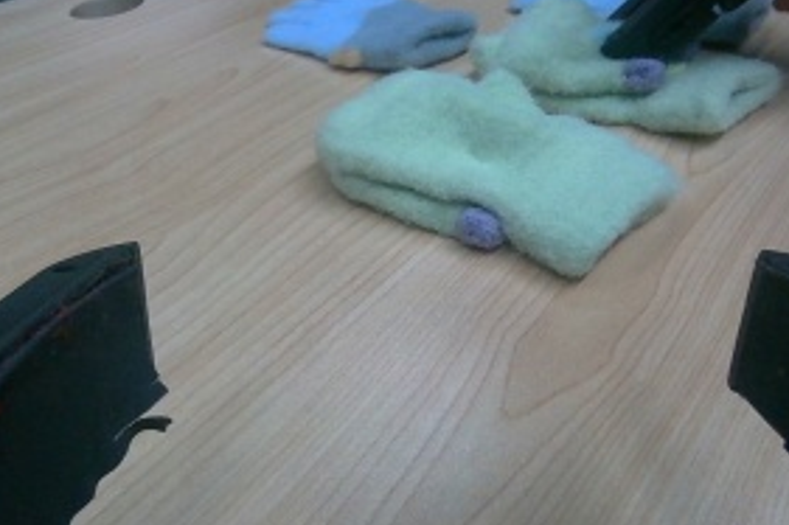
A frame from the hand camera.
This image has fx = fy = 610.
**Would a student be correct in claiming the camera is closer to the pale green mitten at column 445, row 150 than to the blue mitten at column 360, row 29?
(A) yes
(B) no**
A

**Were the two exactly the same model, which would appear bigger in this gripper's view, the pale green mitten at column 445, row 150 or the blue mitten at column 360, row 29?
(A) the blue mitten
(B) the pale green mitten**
B

